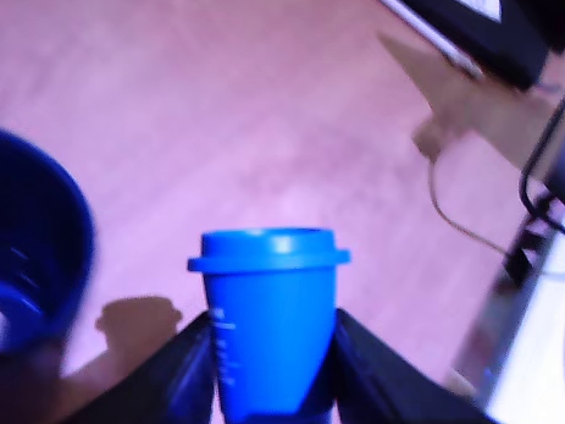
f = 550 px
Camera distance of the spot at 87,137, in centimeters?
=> around 29.0 cm
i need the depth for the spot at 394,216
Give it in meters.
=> around 0.353 m
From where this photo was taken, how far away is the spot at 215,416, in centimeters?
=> around 24.0 cm
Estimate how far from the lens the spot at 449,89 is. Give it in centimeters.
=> around 46.3 cm
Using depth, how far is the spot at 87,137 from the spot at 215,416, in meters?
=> around 0.158 m
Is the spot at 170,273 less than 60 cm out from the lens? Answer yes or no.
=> yes
